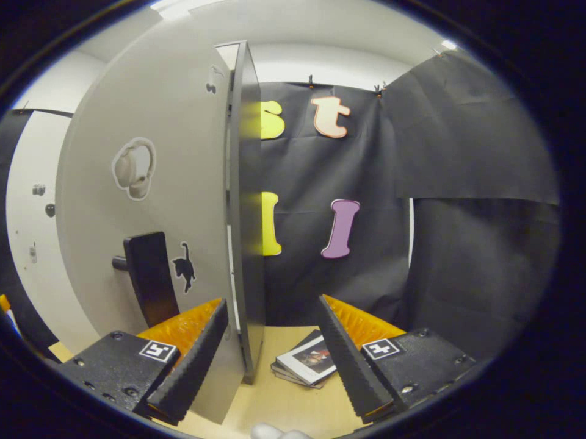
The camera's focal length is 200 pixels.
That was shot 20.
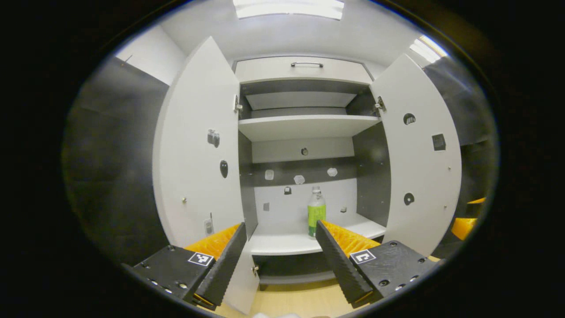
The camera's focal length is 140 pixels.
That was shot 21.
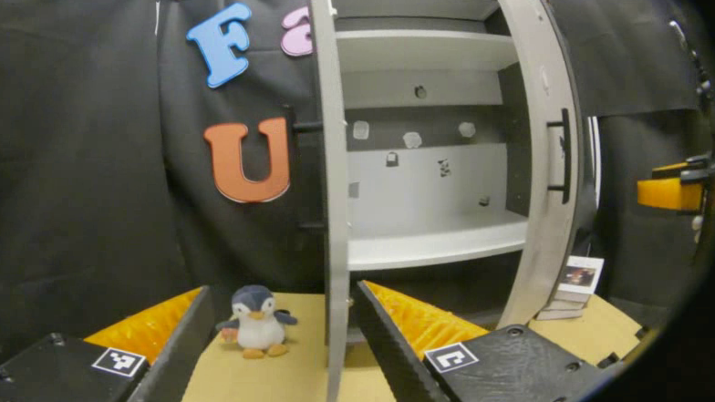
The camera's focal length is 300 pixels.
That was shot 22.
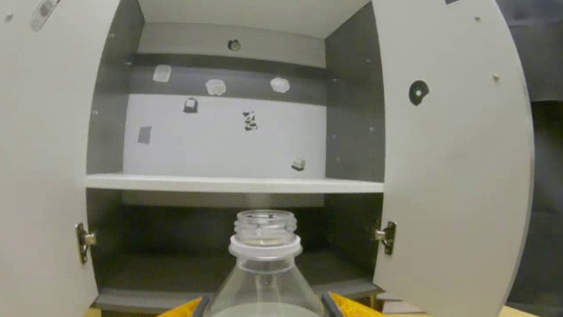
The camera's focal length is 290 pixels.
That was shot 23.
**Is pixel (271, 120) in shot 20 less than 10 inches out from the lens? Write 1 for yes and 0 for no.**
0

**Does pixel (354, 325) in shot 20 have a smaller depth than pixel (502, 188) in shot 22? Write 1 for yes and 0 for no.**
1

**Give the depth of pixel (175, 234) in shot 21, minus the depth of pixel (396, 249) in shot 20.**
-30.9 inches

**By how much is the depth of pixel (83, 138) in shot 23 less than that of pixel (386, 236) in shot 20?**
23.0 inches

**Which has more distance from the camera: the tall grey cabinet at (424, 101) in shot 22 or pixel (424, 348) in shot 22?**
the tall grey cabinet at (424, 101) in shot 22

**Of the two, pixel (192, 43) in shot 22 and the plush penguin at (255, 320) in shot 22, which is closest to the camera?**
the plush penguin at (255, 320) in shot 22

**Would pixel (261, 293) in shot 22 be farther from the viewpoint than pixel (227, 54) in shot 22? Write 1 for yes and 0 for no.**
0

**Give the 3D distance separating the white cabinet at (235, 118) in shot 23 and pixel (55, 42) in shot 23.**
18.4 inches

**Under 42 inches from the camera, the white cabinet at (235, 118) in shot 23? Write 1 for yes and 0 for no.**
1

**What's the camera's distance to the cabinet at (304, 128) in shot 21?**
19.1 inches

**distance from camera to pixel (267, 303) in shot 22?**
25.1 inches

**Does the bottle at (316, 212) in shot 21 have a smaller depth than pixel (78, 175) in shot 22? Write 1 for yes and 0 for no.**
1

